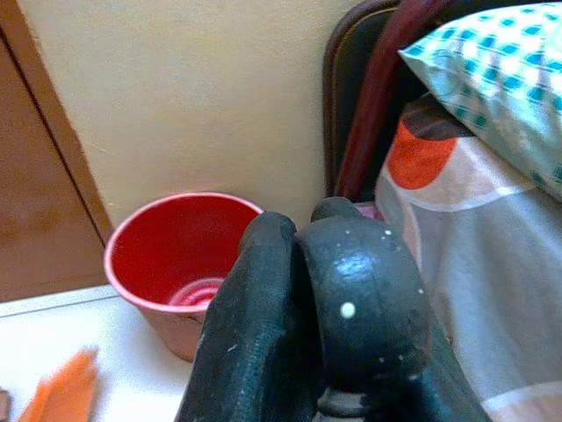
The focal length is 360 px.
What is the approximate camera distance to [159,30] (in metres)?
0.48

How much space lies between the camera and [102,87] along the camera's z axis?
518 mm

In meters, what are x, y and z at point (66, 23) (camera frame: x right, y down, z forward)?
(-0.281, -0.234, 0.456)

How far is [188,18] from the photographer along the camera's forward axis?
1.571 feet

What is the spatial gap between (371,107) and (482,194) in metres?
0.21

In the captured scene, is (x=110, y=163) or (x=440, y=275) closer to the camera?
(x=440, y=275)

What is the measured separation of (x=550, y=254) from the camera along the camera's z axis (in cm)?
32.2

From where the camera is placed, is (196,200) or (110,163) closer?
(110,163)

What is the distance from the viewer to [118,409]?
2.176 ft

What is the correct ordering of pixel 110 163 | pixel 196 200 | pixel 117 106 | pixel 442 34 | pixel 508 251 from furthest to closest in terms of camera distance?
pixel 196 200 → pixel 110 163 → pixel 117 106 → pixel 442 34 → pixel 508 251

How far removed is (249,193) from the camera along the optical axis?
71.5cm

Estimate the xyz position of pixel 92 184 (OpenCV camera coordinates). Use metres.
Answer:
(-0.340, -0.037, 0.630)

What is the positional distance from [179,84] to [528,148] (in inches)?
17.98

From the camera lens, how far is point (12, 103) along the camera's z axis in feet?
1.68

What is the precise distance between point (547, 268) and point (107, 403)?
0.74 metres

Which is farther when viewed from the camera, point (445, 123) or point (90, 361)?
point (90, 361)

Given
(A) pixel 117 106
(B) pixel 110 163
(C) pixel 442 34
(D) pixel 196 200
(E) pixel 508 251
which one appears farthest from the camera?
(D) pixel 196 200

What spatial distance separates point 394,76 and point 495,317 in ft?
1.05

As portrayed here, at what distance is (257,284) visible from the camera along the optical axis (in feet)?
0.20

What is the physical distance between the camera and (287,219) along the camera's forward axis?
91 millimetres

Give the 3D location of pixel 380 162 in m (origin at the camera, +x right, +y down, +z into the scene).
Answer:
(0.162, -0.071, 0.592)

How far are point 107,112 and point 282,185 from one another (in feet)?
1.10

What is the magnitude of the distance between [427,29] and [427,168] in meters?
0.17
